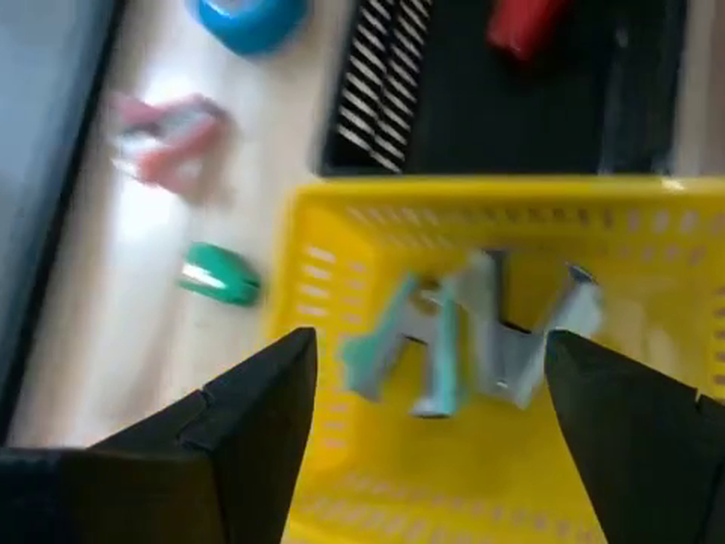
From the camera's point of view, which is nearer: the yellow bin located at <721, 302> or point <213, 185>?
yellow bin located at <721, 302>
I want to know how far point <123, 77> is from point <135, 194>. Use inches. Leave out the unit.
3.2
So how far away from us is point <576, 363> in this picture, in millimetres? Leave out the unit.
87
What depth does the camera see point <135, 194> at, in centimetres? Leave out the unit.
28.6
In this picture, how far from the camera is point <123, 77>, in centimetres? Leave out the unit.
31.0
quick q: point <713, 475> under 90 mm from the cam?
yes
